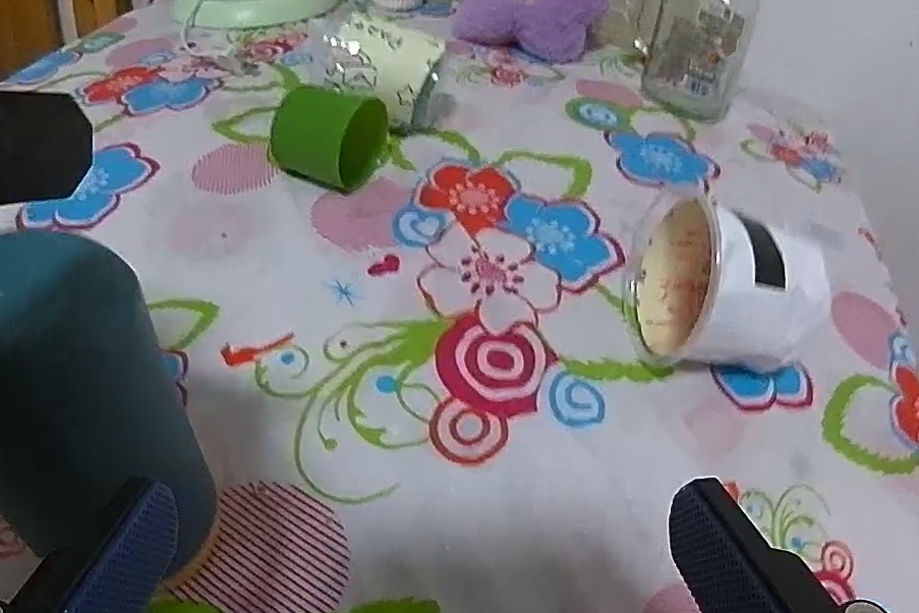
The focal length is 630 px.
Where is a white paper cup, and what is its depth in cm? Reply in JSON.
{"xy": [718, 285], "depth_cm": 21.5}
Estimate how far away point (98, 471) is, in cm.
12.3
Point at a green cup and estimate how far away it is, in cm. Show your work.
Pixel: (327, 137)
Edges: (318, 183), (336, 91)
Apparent size = √((336 − 318)² + (183 − 91)²) = 94 px
True size ≈ 5.0 cm
Depth = focal length × true size ÷ apparent size = 630 × 5.0 ÷ 94 = 33.5 cm
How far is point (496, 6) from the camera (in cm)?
49.7
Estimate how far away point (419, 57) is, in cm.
35.2
